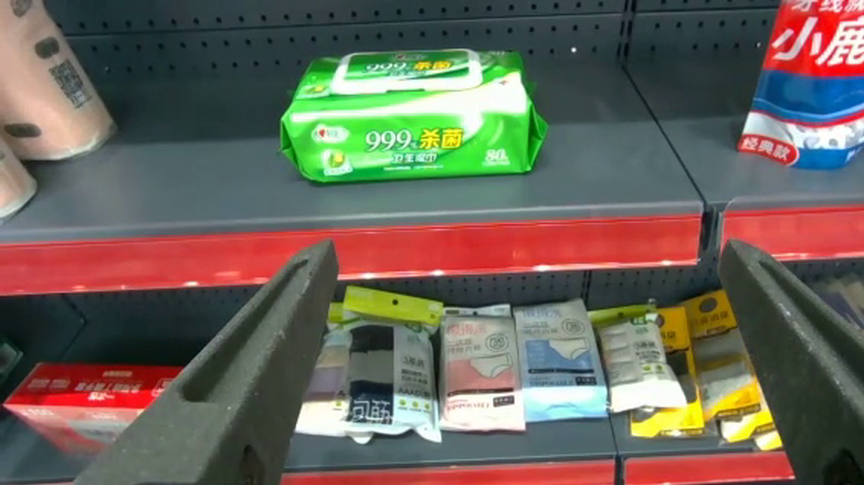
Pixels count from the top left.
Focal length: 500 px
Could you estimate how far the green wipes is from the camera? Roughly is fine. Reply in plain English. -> I'd say 15 inches.
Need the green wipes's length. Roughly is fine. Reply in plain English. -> That's around 7 inches.
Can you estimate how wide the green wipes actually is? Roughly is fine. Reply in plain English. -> Approximately 4 inches.
